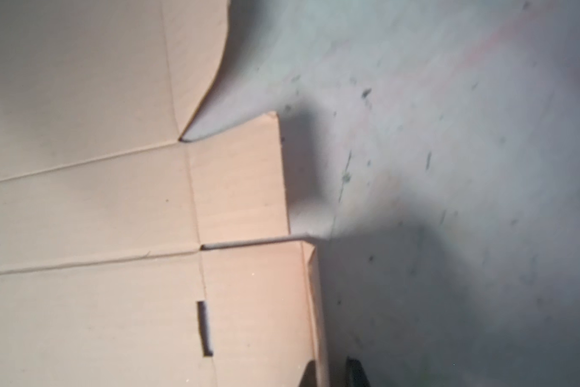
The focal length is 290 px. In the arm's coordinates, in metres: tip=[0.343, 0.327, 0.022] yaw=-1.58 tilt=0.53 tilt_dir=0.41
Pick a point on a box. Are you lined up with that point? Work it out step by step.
Box: at (102, 337)
Where the gripper would land: (330, 366)
Gap right in the image ≈ -0.097 m
Gap up in the image ≈ 0.003 m
Image right, in the arm's axes = (cos(yaw), sin(yaw)) = (cos(-1.58), sin(-1.58)) = (-0.009, -1.000)
Image up, in the arm's axes = (-sin(yaw), cos(yaw)) = (1.000, -0.009)
Move = gap right × image right + gap up × image up = -0.097 × (-0.009, -1.000) + 0.003 × (1.000, -0.009) = (0.004, 0.097) m
New position = tip + move = (0.343, 0.327) + (0.004, 0.097) = (0.347, 0.424) m
Length of the move = √(0.004² + 0.097²) = 0.097 m
Lined up (within 0.02 m)? 0.097 ≥ 0.02, so no
